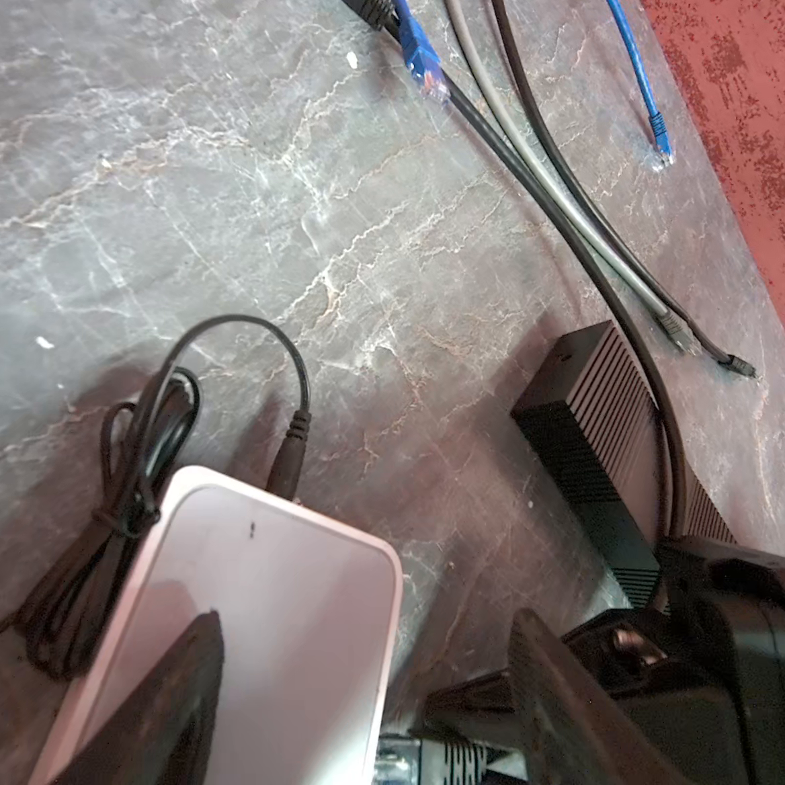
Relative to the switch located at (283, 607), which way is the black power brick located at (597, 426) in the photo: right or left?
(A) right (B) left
A
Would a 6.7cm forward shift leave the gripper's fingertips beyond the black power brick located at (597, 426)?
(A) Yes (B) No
B
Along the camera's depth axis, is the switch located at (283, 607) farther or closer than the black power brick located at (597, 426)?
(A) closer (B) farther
A
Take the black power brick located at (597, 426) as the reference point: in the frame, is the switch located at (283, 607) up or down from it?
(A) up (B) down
B
